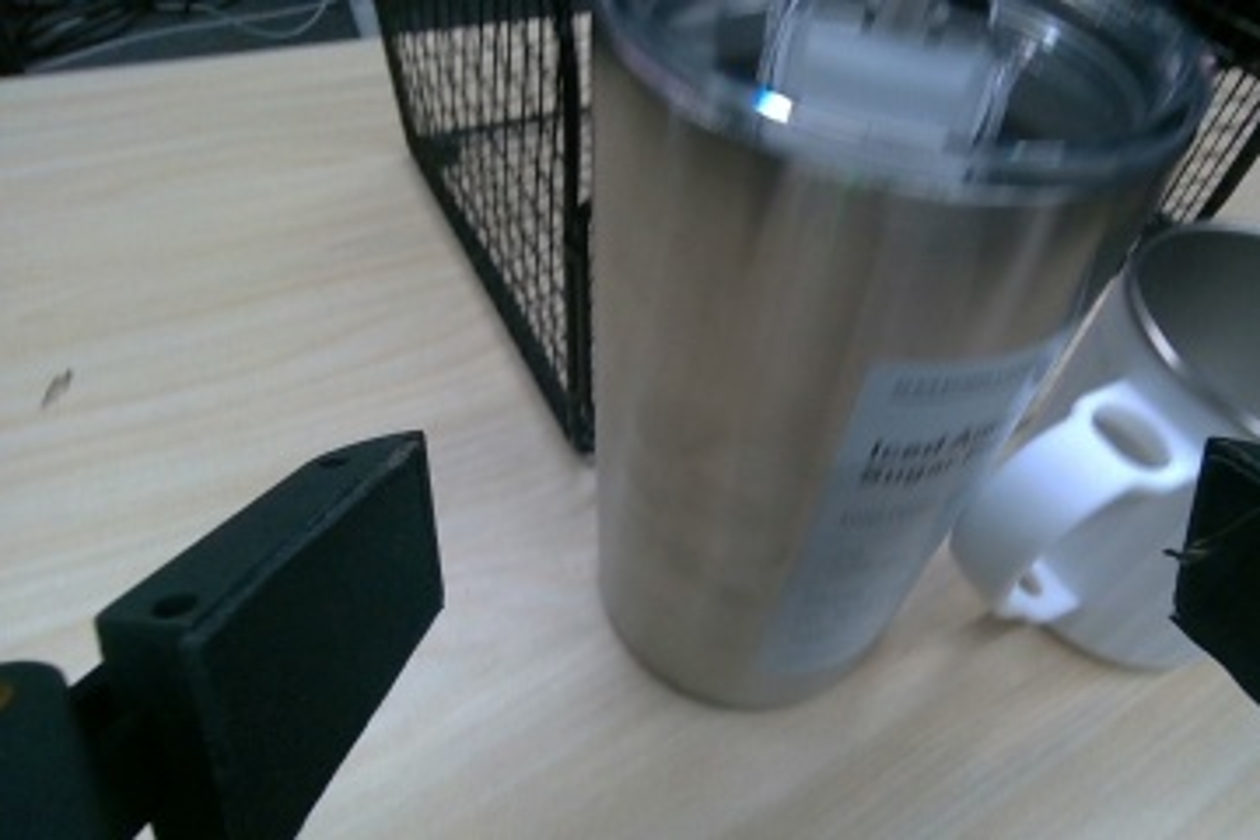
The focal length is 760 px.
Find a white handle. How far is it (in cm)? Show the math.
Position in the image: (1111, 453)
Edges: (985, 592), (1153, 404)
Span in pixels = √((1153 - 985)² + (592 - 404)²) = 252 px
Real span ≈ 5.5 cm
Distance = focal length · real span / span in pixels = 760 · 5.5 / 252 = 16.6 cm
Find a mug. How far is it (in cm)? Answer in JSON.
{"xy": [1254, 341], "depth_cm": 19.8}
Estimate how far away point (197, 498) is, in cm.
22.4
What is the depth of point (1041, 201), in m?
0.092
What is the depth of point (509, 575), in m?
0.221
